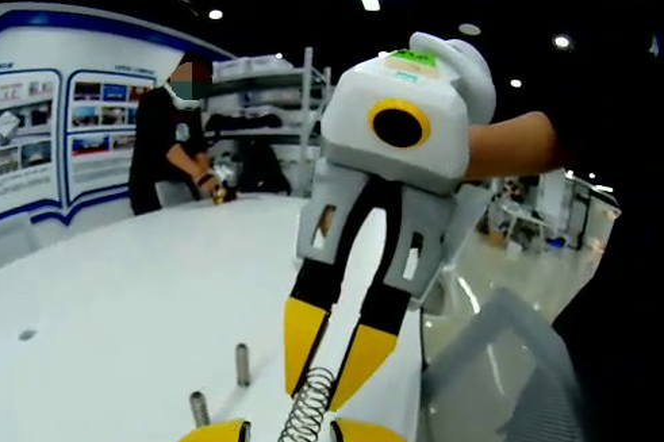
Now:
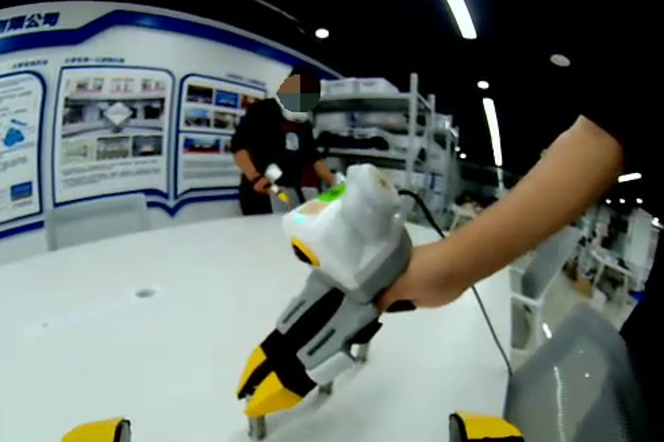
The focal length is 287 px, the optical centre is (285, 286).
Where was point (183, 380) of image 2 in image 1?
[67, 438]
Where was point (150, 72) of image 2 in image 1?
[38, 74]
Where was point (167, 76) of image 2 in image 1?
[54, 76]
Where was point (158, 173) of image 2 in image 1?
[49, 182]
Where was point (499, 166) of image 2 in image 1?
hidden
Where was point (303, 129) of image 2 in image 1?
[193, 117]
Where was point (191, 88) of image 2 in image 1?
[78, 86]
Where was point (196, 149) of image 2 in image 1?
[85, 150]
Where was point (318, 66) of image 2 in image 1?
[211, 49]
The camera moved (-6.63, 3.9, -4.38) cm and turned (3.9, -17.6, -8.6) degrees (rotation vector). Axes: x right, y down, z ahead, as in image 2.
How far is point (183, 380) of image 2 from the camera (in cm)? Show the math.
Same point in image 1: (67, 438)
Lens distortion: too large to triangulate
Estimated depth: about 31.1 cm
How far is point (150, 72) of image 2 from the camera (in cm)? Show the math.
Same point in image 1: (38, 74)
Lens distortion: too large to triangulate
Estimated depth: about 158.9 cm
